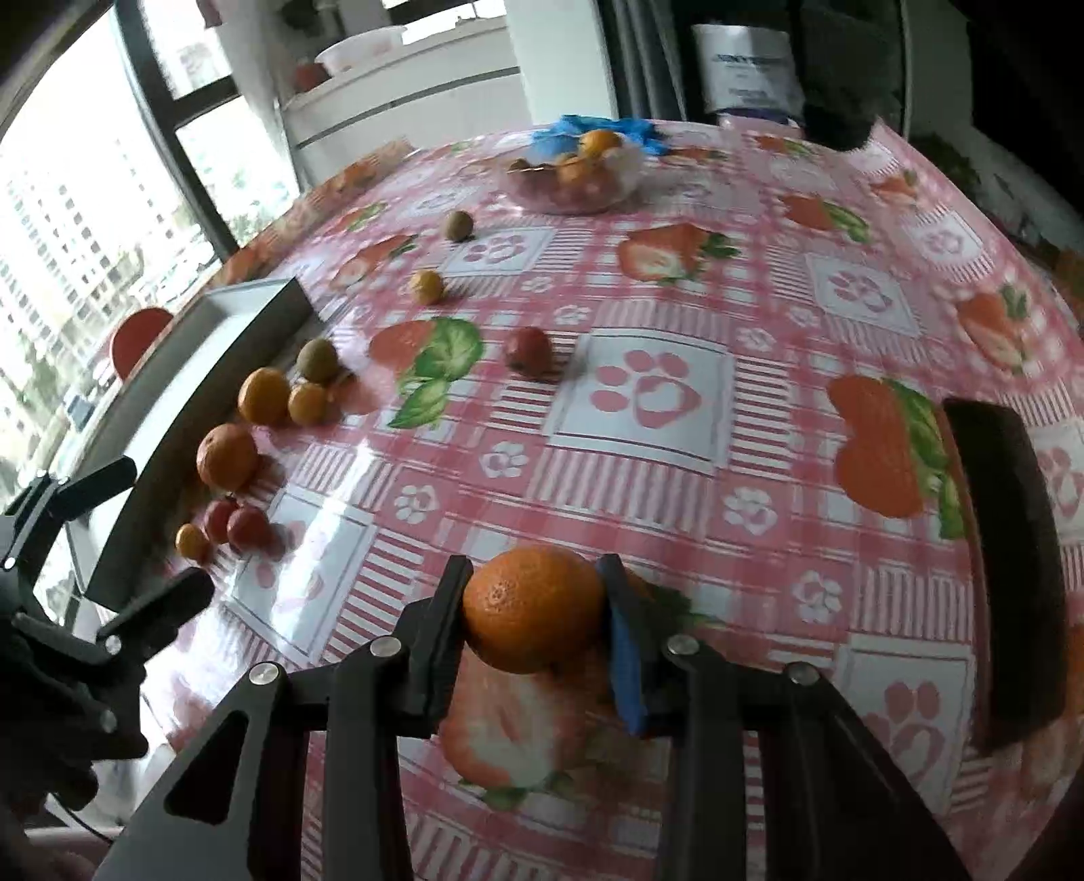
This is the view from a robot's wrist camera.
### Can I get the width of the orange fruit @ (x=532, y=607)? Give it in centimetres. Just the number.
3.4

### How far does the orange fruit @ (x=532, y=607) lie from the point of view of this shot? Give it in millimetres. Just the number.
87

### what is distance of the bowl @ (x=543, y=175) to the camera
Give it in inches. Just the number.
10.0

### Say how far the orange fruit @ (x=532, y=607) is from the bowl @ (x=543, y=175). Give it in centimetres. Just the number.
29.5

